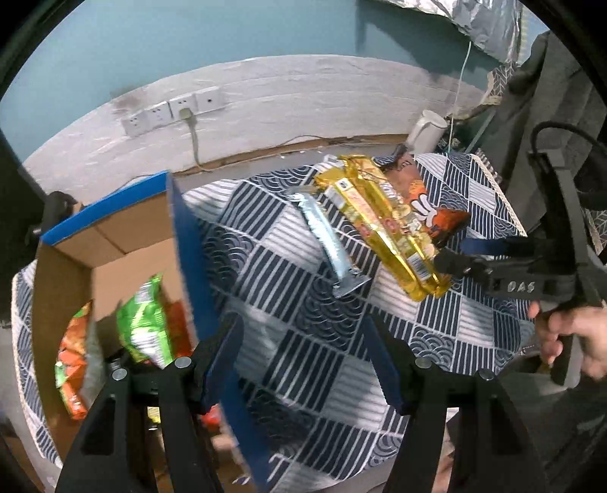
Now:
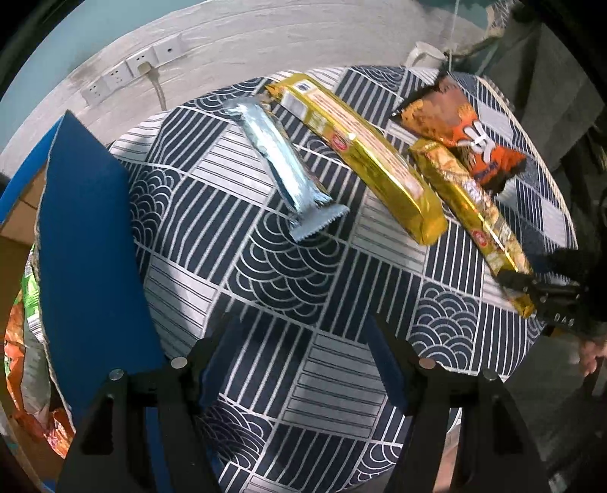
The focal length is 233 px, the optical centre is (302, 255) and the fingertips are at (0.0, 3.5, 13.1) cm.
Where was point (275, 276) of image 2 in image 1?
[322, 319]
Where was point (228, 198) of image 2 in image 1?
[290, 265]
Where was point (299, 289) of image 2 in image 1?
[337, 328]
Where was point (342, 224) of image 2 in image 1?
[364, 287]
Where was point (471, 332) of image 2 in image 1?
[448, 360]
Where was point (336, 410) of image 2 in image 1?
[358, 409]
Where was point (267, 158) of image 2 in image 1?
[320, 240]
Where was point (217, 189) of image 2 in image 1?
[282, 258]
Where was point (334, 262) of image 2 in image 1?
[358, 312]
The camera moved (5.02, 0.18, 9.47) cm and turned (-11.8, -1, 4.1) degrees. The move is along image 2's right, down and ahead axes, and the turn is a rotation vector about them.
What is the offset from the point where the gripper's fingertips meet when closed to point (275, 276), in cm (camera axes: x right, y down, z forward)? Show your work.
Same point in image 1: (322, 319)
Lens distortion: small
Without the rotation = (322, 319) rotated by (11.8, 1, -4.1) degrees = (328, 268)
Shift in x = 328 - 275 = 53 px
Pixels from centre = 328 - 302 = 26 px
Depth = (focal length · move right - pixels from centre · move ahead) / shift = (233 · 5.02 - 26 · 9.47) / 53 = (1169.66 - 246.22) / 53 = 923.44 / 53 = 17.4 cm
Right of the camera = (x - centre x) · depth / focal length = (275 - 302) · 17.4 / 233 = -2.0 cm
Down from the camera = (y - centre y) · depth / focal length = (276 - 255) · 17.4 / 233 = 1.6 cm
From the fingertips = (right, down, depth) - fingertips = (-2.0, 1.6, 17.4) - (0.0, 3.5, 13.1) = (-2.0, -1.9, 4.3) cm
If I closed now, would that point be between the fingertips? no
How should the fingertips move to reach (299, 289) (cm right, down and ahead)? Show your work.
Same point in image 1: (337, 328)
Lens distortion: small
Without the rotation = (337, 328) rotated by (11.8, 1, -4.1) degrees = (343, 275)
Shift in x = 343 - 299 = 44 px
Pixels from centre = 343 - 302 = 41 px
Depth = (focal length · move right - pixels from centre · move ahead) / shift = (233 · 5.02 - 41 · 9.47) / 44 = (1169.66 - 388.27) / 44 = 781.39 / 44 = 17.8 cm
Right of the camera = (x - centre x) · depth / focal length = (299 - 302) · 17.8 / 233 = -0.2 cm
Down from the camera = (y - centre y) · depth / focal length = (289 - 255) · 17.8 / 233 = 2.6 cm
From the fingertips = (right, down, depth) - fingertips = (-0.2, 2.6, 17.8) - (0.0, 3.5, 13.1) = (-0.2, -0.9, 4.7) cm
If I closed now, would that point be between the fingertips? no
